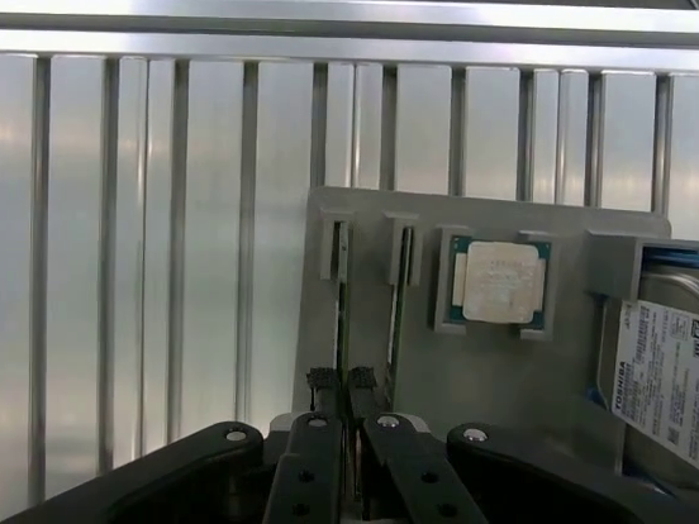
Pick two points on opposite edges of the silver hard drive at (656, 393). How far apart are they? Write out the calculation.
Actual span ≈ 10.3 cm
Endpoints: (656, 253), (656, 477)
Span in the image = 477 - 253 = 224 px
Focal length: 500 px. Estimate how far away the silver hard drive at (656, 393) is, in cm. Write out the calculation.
Depth = focal length * actual span / span in the image = 500 * 10.3 / 224 = 23.0 cm
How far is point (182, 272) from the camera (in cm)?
28.7
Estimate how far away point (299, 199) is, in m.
0.285
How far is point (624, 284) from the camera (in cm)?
24.8
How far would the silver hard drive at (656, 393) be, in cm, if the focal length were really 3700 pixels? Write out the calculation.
Depth = focal length * actual span / span in the image = 3700 * 10.3 / 224 = 170.1 cm
